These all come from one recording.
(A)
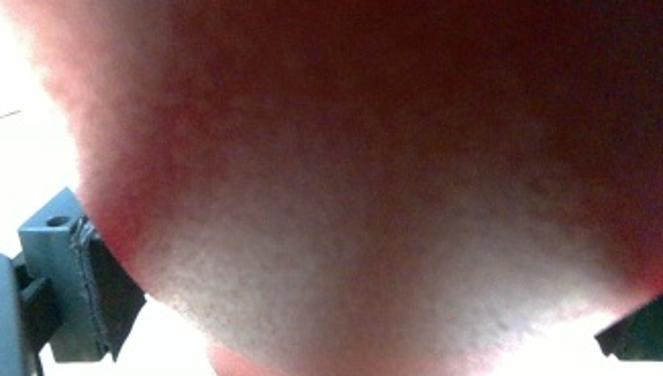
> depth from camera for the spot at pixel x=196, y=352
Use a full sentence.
Looking through the camera, the spot at pixel x=196, y=352 is about 11.4 cm away.
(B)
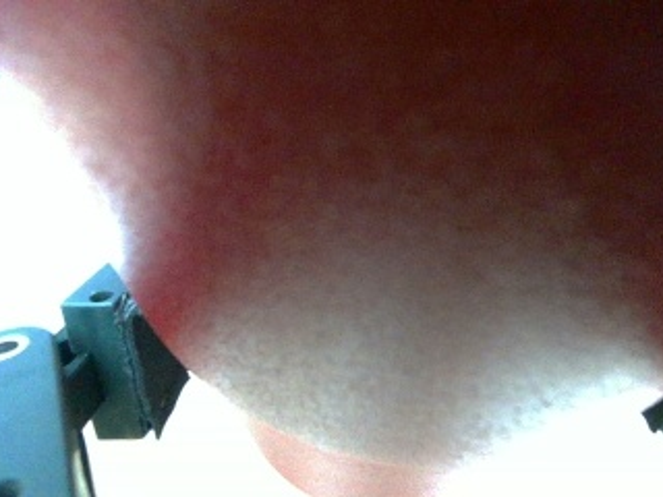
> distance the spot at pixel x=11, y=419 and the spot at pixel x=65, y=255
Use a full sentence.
From the spot at pixel x=11, y=419 to the spot at pixel x=65, y=255 it is 21.3 cm.
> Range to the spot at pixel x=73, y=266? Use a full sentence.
From the lens, the spot at pixel x=73, y=266 is about 23.8 cm away.
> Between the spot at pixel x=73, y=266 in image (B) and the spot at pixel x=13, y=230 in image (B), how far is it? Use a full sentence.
The spot at pixel x=13, y=230 in image (B) and the spot at pixel x=73, y=266 in image (B) are 5.1 cm apart.
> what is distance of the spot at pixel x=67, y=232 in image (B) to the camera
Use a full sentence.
Seen from the camera, the spot at pixel x=67, y=232 in image (B) lies at a depth of 25.6 cm.
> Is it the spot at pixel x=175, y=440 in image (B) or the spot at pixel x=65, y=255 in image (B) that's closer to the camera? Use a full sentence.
For the spot at pixel x=175, y=440 in image (B) versus the spot at pixel x=65, y=255 in image (B), closer to the camera is the spot at pixel x=175, y=440 in image (B).
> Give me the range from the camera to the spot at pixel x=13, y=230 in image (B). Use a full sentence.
Relative to the camera, the spot at pixel x=13, y=230 in image (B) sits at a depth of 25.8 cm.
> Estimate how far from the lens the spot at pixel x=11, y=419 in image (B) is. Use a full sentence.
The depth of the spot at pixel x=11, y=419 in image (B) is 5.5 cm.
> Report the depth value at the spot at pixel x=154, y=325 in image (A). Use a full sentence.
In camera coordinates, the spot at pixel x=154, y=325 in image (A) has a depth of 11.7 cm.
